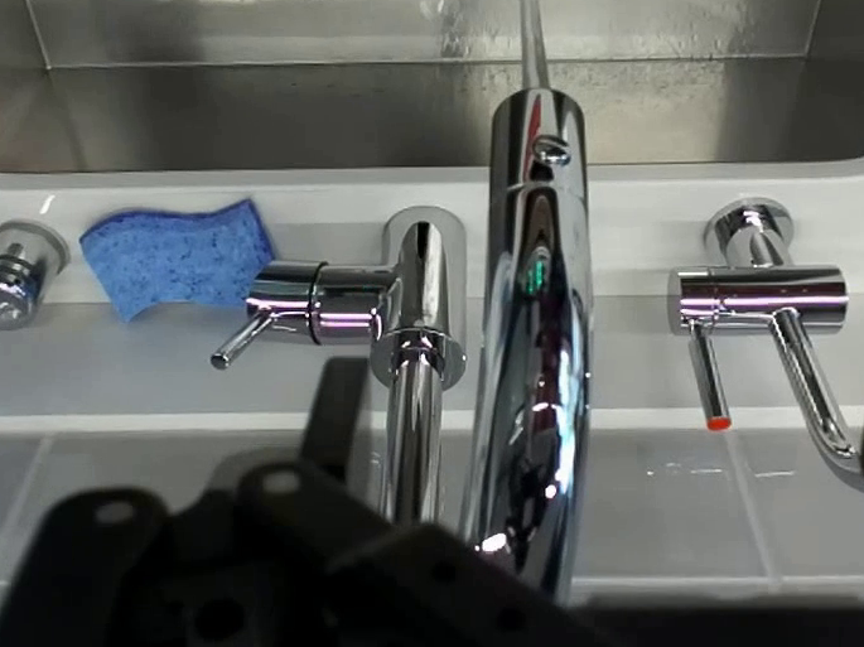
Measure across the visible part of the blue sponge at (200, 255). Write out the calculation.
Physical size ≈ 11.1 cm
Endpoints: (93, 271), (271, 245)
Apparent size = √((271 − 93)² + (271 − 245)²) = 180 px
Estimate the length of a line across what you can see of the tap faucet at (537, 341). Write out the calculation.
Physical size ≈ 2.7 cm
Endpoints: (482, 337), (589, 345)
Apparent size = √((589 − 482)² + (345 − 337)²) = 107 px
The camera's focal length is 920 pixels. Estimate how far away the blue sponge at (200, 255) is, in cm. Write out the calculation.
Depth = focal length × physical size ÷ apparent size = 920 × 11.1 ÷ 180 = 56.7 cm
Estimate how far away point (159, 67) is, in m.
0.706
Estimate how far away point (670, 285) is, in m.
0.550
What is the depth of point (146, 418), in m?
0.549
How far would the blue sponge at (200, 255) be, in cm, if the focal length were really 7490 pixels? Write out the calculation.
Depth = focal length × physical size ÷ apparent size = 7490 × 11.1 ÷ 180 = 461.9 cm
